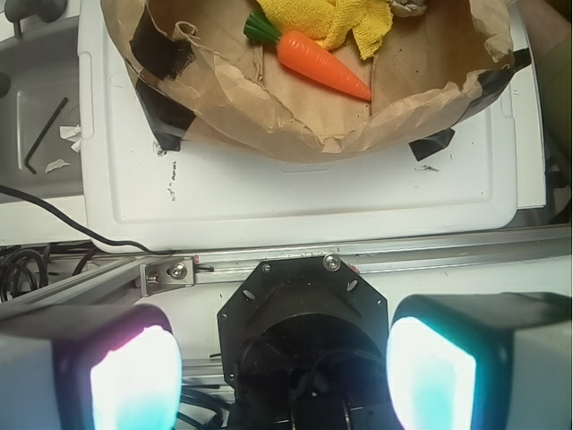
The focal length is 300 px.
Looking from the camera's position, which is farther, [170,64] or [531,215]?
[531,215]

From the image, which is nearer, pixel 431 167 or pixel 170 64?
pixel 170 64

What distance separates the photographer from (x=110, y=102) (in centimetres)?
29.3

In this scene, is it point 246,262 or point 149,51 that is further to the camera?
point 246,262

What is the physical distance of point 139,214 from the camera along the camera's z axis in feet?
0.990

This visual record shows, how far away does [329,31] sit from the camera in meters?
0.259

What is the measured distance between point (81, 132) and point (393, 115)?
30.2cm

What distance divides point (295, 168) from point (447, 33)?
0.623 ft

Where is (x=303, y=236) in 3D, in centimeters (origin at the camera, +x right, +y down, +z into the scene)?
(3.1, 1.7, 29.4)

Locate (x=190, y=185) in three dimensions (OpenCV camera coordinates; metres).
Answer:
(-0.082, -0.033, 0.297)

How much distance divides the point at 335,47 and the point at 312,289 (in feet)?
0.739

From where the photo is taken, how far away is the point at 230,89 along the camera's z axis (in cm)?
15.1

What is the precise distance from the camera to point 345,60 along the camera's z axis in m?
0.276

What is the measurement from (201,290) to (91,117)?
8.41 inches

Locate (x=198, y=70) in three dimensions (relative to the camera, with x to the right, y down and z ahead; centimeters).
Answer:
(-3.9, -7.9, 15.4)

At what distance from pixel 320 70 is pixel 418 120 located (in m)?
0.125

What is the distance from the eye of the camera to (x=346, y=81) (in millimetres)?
264

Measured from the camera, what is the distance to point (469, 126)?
0.272 metres

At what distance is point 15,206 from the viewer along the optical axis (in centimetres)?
32.1

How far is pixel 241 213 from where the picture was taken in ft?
0.972

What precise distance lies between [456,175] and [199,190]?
252mm
